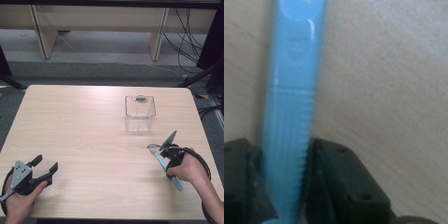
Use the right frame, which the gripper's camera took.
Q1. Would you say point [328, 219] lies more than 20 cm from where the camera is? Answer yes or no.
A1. No.

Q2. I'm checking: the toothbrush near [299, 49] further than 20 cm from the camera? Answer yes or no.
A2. No.

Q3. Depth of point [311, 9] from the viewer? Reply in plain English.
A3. Somewhere near 10.5 cm.

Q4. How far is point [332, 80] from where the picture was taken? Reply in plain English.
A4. Maybe 11.6 cm.

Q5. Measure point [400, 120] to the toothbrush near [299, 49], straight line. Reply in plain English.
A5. They're about 4.0 cm apart.

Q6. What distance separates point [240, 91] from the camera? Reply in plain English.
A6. I'd say 11.0 cm.

